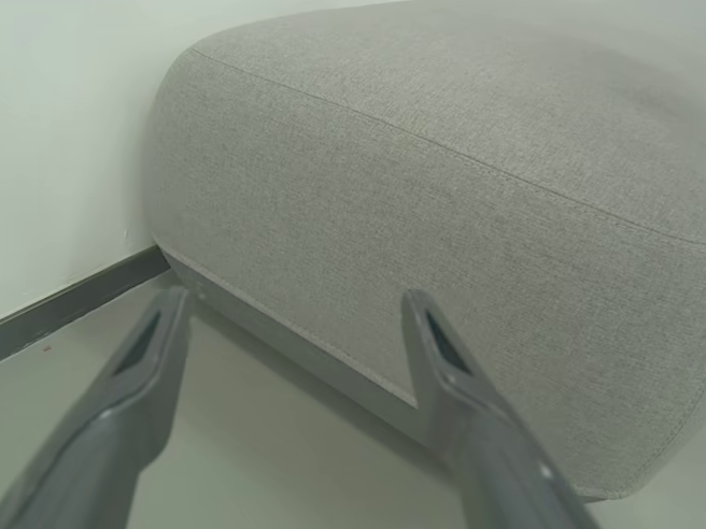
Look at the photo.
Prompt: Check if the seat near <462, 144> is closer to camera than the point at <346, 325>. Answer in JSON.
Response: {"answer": true}

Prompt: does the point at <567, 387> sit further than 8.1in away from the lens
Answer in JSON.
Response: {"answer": true}

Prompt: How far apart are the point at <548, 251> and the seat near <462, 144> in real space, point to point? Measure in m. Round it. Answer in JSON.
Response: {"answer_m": 0.10}

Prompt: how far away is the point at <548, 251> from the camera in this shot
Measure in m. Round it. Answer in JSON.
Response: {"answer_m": 0.36}

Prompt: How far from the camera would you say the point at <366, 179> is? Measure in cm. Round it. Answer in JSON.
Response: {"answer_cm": 41}

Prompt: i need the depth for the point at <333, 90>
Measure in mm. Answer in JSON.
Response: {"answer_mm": 432}

